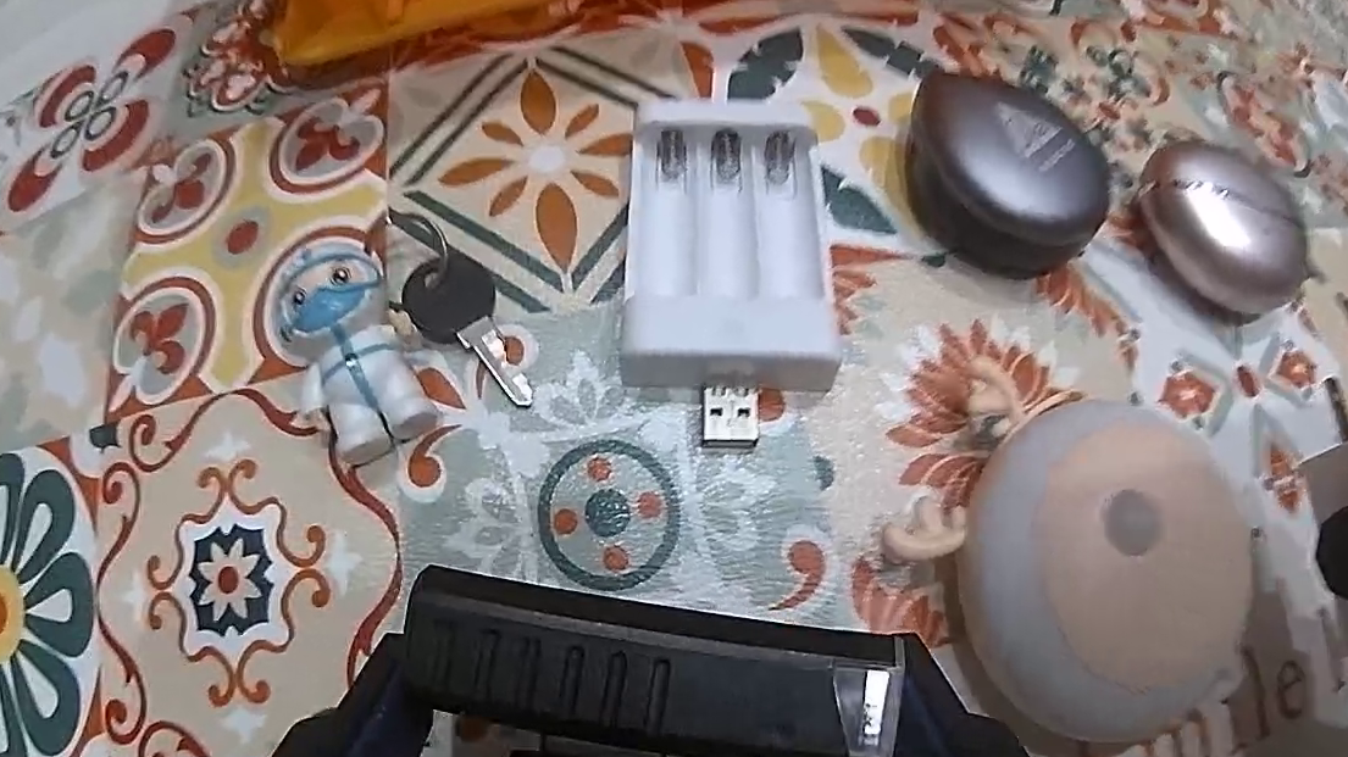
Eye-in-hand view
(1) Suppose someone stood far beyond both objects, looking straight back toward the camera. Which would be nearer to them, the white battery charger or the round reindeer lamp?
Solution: the white battery charger
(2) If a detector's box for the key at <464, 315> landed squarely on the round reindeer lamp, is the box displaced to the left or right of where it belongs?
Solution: right
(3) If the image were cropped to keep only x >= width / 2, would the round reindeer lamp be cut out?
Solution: no
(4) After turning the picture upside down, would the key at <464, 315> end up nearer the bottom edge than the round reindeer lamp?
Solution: yes
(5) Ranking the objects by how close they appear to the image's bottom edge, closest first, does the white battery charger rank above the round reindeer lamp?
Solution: no
